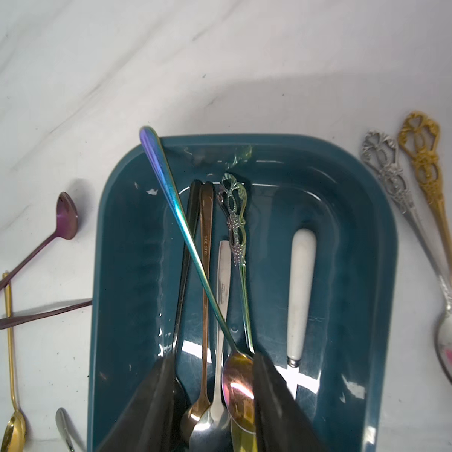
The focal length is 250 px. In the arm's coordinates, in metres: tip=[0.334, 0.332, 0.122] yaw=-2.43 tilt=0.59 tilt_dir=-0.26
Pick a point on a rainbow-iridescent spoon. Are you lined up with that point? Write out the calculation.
Rainbow-iridescent spoon: pixel (187, 230)
Going straight down, the gripper lands at: (262, 299)
Gap right in the image ≈ -0.038 m
Gap up in the image ≈ 0.048 m
Image right, in the arm's axes = (cos(yaw), sin(yaw)) = (cos(-2.43), sin(-2.43)) = (-0.757, -0.653)
Image up, in the arm's axes = (-sin(yaw), cos(yaw)) = (0.653, -0.757)
Move = gap right × image right + gap up × image up = -0.038 × (-0.757, -0.653) + 0.048 × (0.653, -0.757) = (0.060, -0.012) m
New position = tip + move = (0.334, 0.332) + (0.060, -0.012) = (0.394, 0.320) m
Length of the move = √(0.060² + (-0.012)²) = 0.061 m
Lined up (within 0.02 m)? 0.061 ≥ 0.02, so no
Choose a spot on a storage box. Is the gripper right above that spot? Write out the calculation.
Storage box: pixel (126, 273)
Going straight down, the gripper lands at: (262, 299)
Gap right in the image ≈ -0.094 m
Gap up in the image ≈ 0.019 m
Image right, in the arm's axes = (cos(yaw), sin(yaw)) = (cos(-2.43), sin(-2.43)) = (-0.757, -0.653)
Image up, in the arm's axes = (-sin(yaw), cos(yaw)) = (0.653, -0.757)
Move = gap right × image right + gap up × image up = -0.094 × (-0.757, -0.653) + 0.019 × (0.653, -0.757) = (0.084, 0.047) m
New position = tip + move = (0.334, 0.332) + (0.084, 0.047) = (0.418, 0.379) m
Length of the move = √(0.084² + 0.047²) = 0.096 m
Lined up (within 0.02 m)? 0.096 ≥ 0.02, so no
